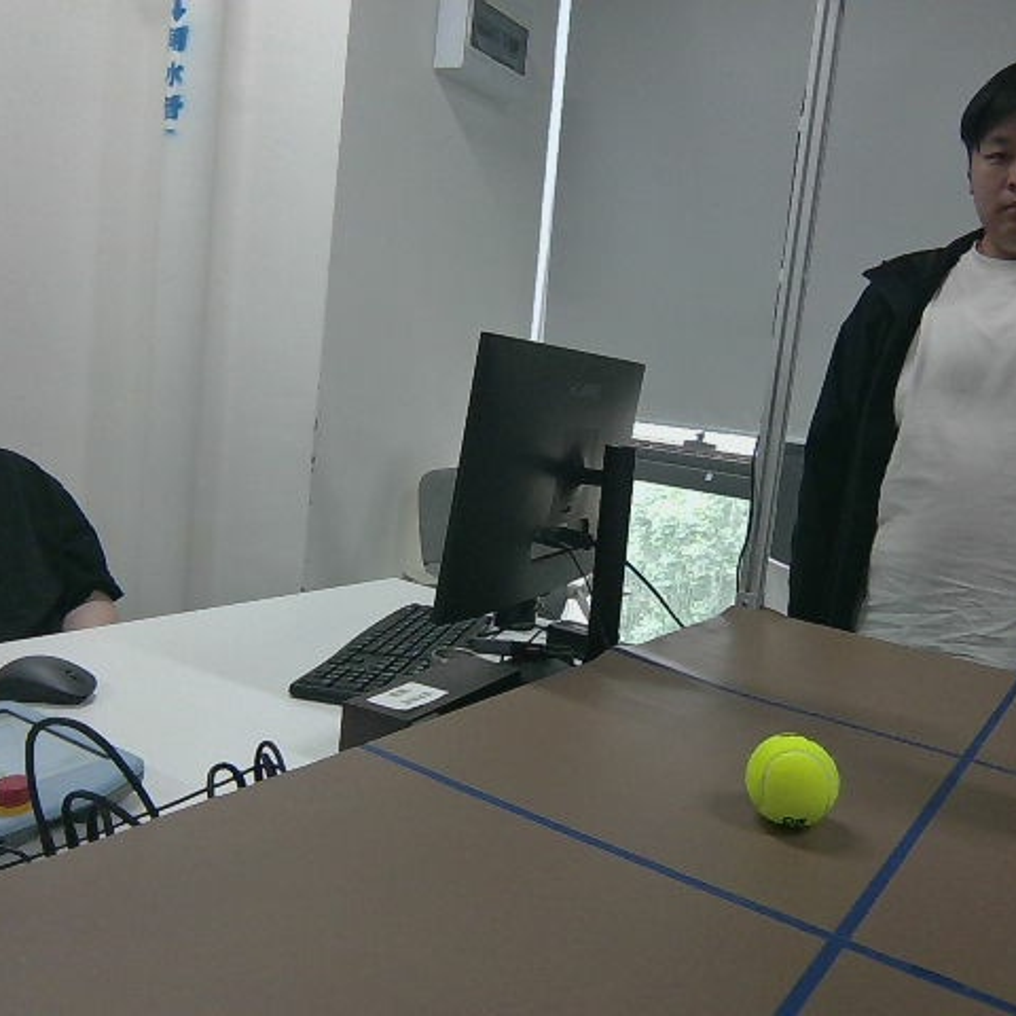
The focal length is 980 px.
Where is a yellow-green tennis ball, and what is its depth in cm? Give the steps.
Position in the image: (792, 771)
Edge pixels: (757, 747), (825, 814)
Size in pixels = √((825 − 757)² + (814 − 747)²) = 95 px
Actual size ≈ 6.7 cm
Distance from the camera = focal length × actual size / size in pixels = 980 × 6.7 / 95 = 69.1 cm
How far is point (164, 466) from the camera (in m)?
2.518
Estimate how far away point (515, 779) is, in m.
0.761
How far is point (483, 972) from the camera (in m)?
0.518
